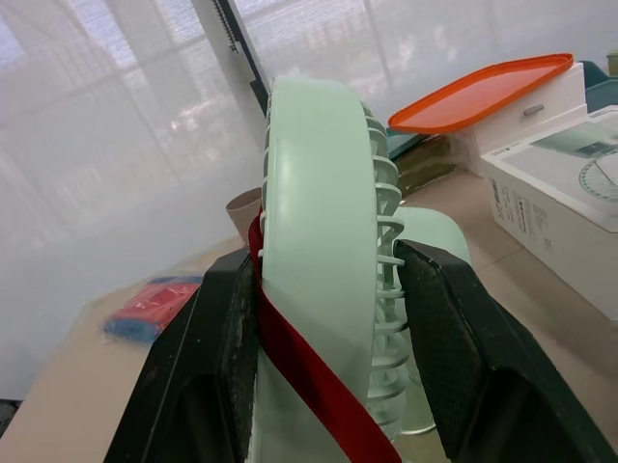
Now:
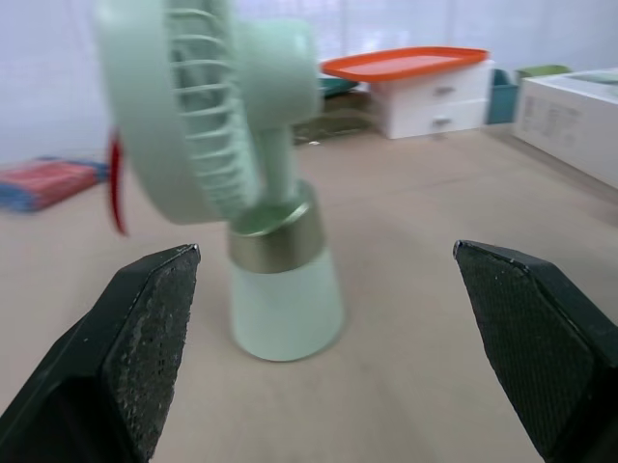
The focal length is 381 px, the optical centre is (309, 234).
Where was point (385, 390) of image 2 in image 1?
out of view
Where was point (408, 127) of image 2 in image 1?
[501, 157]
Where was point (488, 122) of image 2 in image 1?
hidden
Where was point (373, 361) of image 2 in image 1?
out of view
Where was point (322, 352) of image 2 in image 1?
out of view
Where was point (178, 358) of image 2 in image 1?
on the gripper
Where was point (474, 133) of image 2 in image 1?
hidden
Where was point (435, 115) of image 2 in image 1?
[528, 137]
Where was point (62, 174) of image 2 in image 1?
[175, 298]
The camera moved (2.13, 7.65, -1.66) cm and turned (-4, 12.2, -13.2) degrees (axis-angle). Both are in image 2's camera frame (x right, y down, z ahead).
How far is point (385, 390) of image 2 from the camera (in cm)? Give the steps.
In image 1: out of view, so can't triangulate
Depth: about 21.7 cm
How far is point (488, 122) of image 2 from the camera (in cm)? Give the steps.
In image 1: hidden, so can't triangulate
Depth: about 64.4 cm
